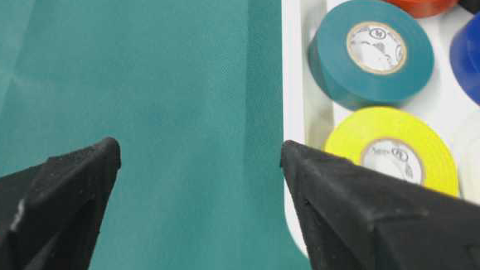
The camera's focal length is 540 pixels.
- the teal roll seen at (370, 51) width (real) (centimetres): 7
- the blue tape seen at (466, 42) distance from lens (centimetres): 33
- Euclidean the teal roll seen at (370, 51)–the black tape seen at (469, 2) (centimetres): 9
